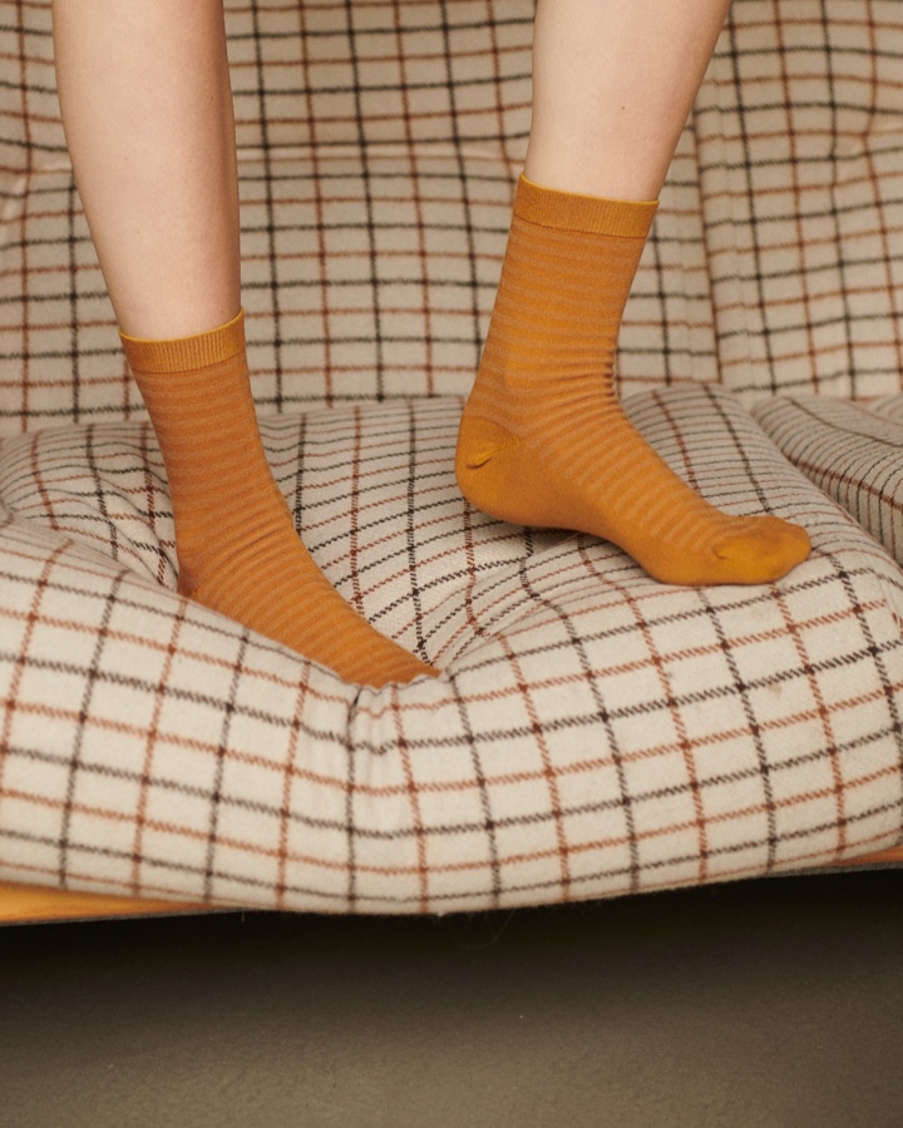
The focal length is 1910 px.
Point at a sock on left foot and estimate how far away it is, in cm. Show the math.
Pixel: (245, 511)
Opposite edges: (152, 341), (345, 679)
Apparent size = sqrt((345 - 152)^2 + (679 - 341)^2) = 389 px
Actual size: about 23.9 cm
Depth = focal length * actual size / apparent size = 1910 * 23.9 / 389 = 117.3 cm
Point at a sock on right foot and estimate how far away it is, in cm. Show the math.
Pixel: (580, 414)
Opposite edges: (519, 184), (674, 583)
Apparent size = sqrt((674 - 519)^2 + (583 - 184)^2) = 428 px
Actual size: about 25.6 cm
Depth = focal length * actual size / apparent size = 1910 * 25.6 / 428 = 114.2 cm
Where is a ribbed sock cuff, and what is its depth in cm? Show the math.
Pixel: (583, 211)
Opposite edges: (514, 201), (651, 222)
Apparent size = sqrt((651 - 514)^2 + (222 - 201)^2) = 139 px
Actual size: about 8.1 cm
Depth = focal length * actual size / apparent size = 1910 * 8.1 / 139 = 111.3 cm
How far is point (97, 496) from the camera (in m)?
1.277
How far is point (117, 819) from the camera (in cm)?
102.8
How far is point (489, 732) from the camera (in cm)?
104.7
